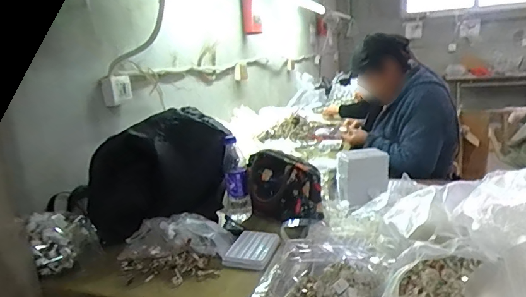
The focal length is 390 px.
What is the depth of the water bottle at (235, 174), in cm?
109.7
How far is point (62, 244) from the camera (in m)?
0.840
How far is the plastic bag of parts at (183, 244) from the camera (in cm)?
88.4
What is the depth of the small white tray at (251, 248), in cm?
89.3
